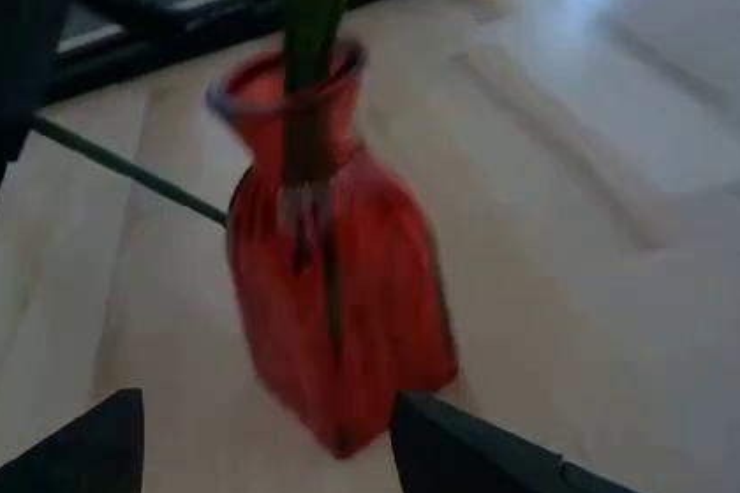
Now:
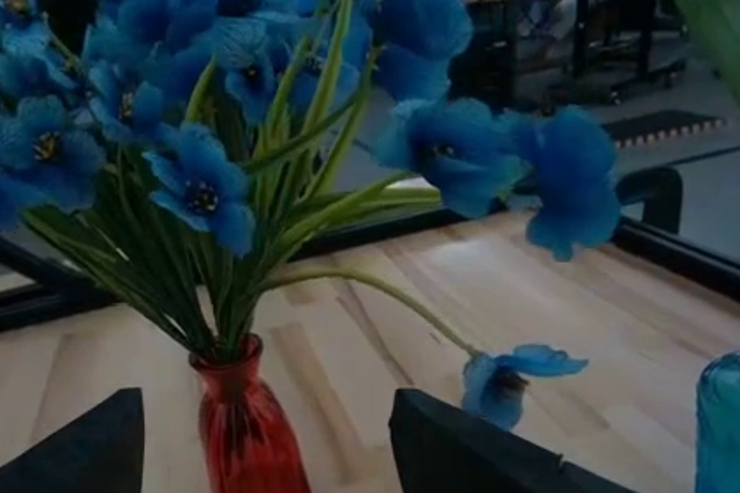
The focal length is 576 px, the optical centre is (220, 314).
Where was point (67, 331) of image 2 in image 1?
[159, 86]
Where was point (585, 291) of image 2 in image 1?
out of view
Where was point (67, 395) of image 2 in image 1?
[169, 157]
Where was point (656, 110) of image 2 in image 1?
out of view
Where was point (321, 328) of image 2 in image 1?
[538, 45]
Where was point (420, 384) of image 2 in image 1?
out of view
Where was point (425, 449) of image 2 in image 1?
on the gripper
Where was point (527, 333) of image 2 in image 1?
out of view
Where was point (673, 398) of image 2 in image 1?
out of view
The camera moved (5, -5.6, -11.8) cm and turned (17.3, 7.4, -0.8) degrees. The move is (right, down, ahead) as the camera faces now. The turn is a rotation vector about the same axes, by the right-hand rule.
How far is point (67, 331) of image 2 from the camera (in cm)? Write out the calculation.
In image 1: (159, 86)
Lens distortion: small
With the camera's turn undone = (159, 86) rotated by (-17.3, -7.4, 0.8) degrees = (91, 267)
Parallax in y = 267 - 331 = -64 px
Pixels from centre = 267 - 314 = -47 px
Depth = (focal length × move down - pixels from centre × move ahead) / parallax = (576 × (-5.6) - (-47) × (-11.8)) / (-64) = (-3225.6 - 554.6) / (-64) = -3780.2 / (-64) = 59.1 cm
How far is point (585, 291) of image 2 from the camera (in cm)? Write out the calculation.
In image 1: out of view, so can't triangulate
Depth by eye ≈ 45.4 cm
